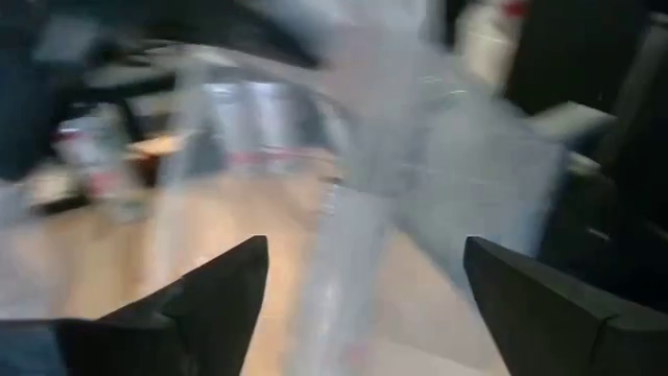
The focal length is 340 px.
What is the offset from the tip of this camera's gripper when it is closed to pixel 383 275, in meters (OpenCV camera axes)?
(0.041, 0.073, 0.259)

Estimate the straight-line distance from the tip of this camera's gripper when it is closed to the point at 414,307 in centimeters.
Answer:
25.3

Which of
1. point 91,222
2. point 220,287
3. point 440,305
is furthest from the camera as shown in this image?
point 91,222

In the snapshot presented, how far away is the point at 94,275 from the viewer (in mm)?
394

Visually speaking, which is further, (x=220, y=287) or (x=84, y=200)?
(x=84, y=200)

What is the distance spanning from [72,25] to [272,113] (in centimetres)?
37.3

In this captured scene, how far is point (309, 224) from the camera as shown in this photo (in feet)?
1.45

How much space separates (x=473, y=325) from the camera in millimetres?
314

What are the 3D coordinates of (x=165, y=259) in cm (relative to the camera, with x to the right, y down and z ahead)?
(-20.9, 8.3, 40.9)

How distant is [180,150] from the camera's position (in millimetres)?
554

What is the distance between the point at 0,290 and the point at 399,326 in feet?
1.46

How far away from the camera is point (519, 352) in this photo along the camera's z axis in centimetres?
8.0

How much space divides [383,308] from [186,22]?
0.964 ft

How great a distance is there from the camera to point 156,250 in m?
0.42

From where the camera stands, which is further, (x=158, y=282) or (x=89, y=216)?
(x=89, y=216)

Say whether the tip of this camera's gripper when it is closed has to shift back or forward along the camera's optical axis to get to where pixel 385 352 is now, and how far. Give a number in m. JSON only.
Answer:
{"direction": "forward", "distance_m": 0.189}

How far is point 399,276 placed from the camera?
366 millimetres

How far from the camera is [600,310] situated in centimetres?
6.1

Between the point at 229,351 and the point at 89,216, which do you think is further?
the point at 89,216

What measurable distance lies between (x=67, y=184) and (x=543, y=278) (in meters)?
0.63

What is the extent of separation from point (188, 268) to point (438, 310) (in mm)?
282

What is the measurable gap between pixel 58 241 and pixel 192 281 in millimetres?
506

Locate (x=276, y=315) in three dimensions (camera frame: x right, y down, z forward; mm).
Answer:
(-61, 124, 336)

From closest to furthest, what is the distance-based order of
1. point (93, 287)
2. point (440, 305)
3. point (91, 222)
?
point (440, 305) < point (93, 287) < point (91, 222)

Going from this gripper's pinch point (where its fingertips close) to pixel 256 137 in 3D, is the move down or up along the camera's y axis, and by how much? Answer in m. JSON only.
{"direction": "up", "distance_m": 0.100}

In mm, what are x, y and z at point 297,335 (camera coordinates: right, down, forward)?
(-37, 136, 318)

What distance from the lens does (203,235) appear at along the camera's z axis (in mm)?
439
